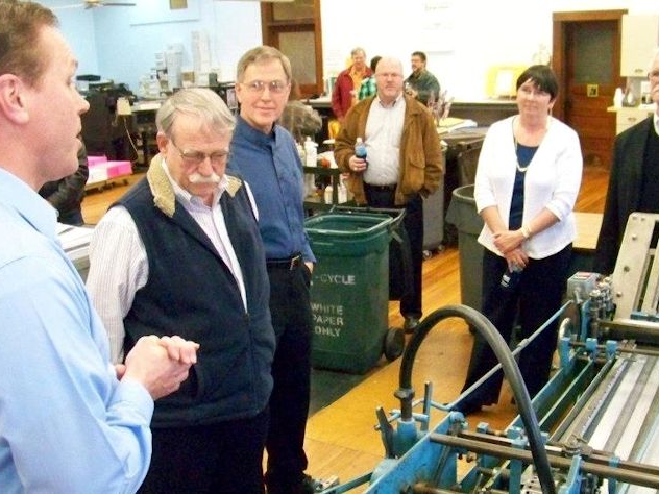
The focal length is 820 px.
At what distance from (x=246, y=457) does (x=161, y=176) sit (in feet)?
2.48

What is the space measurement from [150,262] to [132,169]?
9.03 meters

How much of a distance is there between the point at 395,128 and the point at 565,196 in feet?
4.63

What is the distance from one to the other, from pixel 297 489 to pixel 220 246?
3.94 ft

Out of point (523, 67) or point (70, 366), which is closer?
point (70, 366)

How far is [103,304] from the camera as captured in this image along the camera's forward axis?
186 centimetres

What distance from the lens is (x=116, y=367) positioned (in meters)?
1.29

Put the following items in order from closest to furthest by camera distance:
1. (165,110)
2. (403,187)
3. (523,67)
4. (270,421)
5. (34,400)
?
1. (34,400)
2. (165,110)
3. (270,421)
4. (403,187)
5. (523,67)

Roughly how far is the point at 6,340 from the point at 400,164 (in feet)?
11.8

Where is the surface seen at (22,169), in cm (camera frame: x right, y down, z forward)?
(-41, -10, 108)

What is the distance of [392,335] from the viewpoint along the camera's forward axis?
4192 millimetres

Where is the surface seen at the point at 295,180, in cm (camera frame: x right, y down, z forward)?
(-12, -23, 279)

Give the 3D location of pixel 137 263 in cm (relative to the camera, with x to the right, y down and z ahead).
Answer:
(-44, 4, 186)

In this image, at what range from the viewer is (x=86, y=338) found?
40.5 inches

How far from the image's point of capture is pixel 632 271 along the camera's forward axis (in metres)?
2.51

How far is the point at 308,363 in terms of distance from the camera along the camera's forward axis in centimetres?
274

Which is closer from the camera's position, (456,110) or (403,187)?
(403,187)

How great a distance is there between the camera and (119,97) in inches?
411

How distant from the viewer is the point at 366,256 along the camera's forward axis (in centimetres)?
392

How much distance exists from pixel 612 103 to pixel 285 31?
4.48 metres

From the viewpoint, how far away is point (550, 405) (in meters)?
2.14

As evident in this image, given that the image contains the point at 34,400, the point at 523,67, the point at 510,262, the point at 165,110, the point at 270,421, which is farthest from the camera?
the point at 523,67
